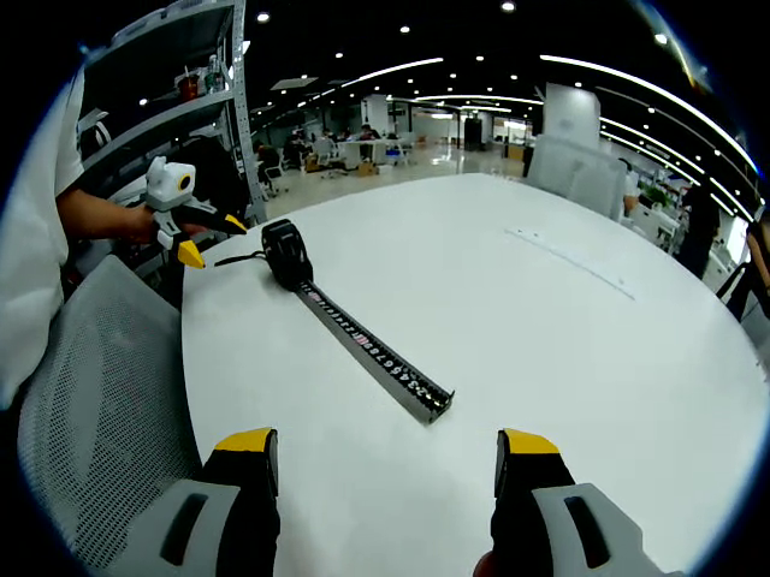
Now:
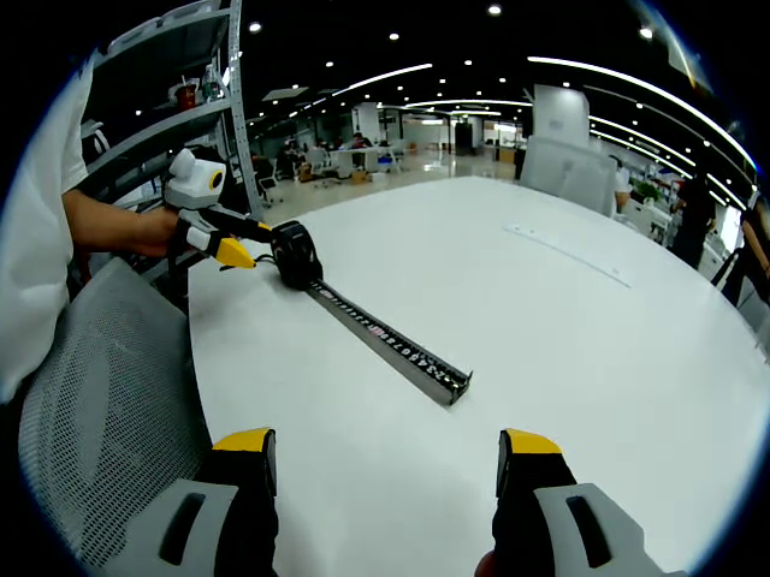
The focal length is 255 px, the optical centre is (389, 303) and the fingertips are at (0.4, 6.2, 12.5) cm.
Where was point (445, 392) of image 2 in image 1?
[425, 410]
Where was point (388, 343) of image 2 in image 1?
[370, 353]
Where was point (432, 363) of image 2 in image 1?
[414, 378]
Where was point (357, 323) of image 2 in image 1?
[343, 330]
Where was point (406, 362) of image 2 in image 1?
[387, 375]
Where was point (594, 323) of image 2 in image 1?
[592, 339]
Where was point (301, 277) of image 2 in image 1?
[291, 277]
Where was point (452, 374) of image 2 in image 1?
[434, 391]
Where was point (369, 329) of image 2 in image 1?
[354, 337]
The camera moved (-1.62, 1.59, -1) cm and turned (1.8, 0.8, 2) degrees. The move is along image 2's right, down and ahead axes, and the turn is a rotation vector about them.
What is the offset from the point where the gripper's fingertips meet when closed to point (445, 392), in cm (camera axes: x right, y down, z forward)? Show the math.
In image 1: (425, 410)
Lens distortion: too large to triangulate
Estimated depth ≈ 18.5 cm
Right of the camera ≈ 4.3 cm
Down from the camera ≈ 6.9 cm
Offset = (right, down, depth) - fingertips = (4.3, 6.9, 18.5) - (0.4, 6.2, 12.5) = (3.9, 0.7, 6.0) cm
If I closed now, would that point be between the fingertips? no
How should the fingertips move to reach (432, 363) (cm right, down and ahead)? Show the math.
In image 1: (414, 378)
Lens distortion: small
Without the rotation = (414, 378) rotated by (-1.8, -0.8, -2) degrees = (413, 386)
Shift in y = 386 - 363 = 23 px
Pixels from centre = 386 - 303 = 83 px
Depth = (focal length · move down - pixels from centre · move ahead) / shift = (255 · 1.59 - 83 · (-1)) / 23 = (405.45 - (-83)) / 23 = 488.45 / 23 = 21.2 cm
Right of the camera ≈ 3.7 cm
Down from the camera ≈ 5.2 cm
Offset = (right, down, depth) - fingertips = (3.7, 5.2, 21.2) - (0.4, 6.2, 12.5) = (3.3, -1.0, 8.7) cm
If I closed now, would that point be between the fingertips? no
